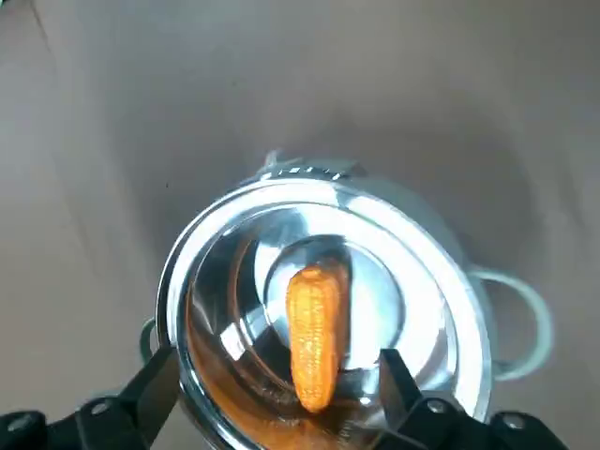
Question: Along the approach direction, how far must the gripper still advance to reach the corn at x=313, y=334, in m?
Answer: 0.134

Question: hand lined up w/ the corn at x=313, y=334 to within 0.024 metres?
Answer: no

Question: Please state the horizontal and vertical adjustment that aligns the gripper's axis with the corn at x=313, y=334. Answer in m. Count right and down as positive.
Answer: [0.018, 0.049]

